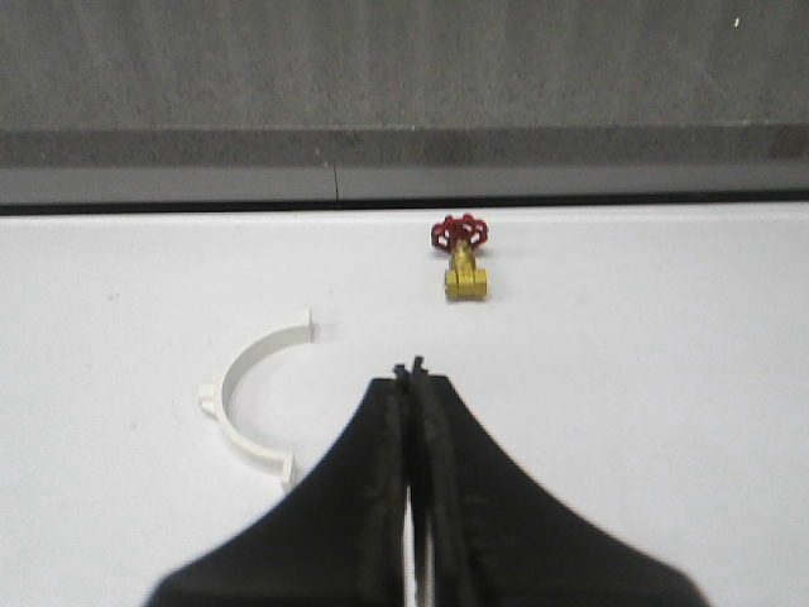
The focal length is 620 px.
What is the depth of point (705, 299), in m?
0.52
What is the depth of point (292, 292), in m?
0.53
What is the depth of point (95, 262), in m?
0.56
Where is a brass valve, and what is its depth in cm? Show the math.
Position in the image: (456, 237)
Edges: (460, 219), (460, 299)
Size in the image = 299 - 219 = 80 px
True size ≈ 7.1 cm
Depth = focal length × true size / size in the image = 620 × 7.1 / 80 = 55.0 cm
